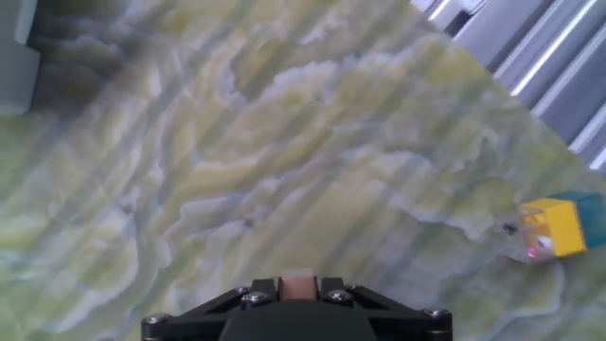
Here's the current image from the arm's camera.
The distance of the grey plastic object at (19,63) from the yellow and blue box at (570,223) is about 36 cm.
